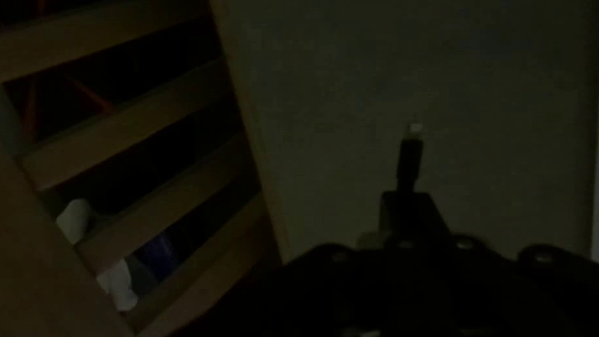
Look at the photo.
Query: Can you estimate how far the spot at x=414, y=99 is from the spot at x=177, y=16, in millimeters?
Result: 145
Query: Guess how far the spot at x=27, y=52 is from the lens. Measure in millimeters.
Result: 216
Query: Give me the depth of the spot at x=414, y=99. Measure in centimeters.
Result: 20
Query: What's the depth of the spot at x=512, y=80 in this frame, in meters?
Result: 0.18
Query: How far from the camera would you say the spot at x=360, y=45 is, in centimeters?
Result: 20
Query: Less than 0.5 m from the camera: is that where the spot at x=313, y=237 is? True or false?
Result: true
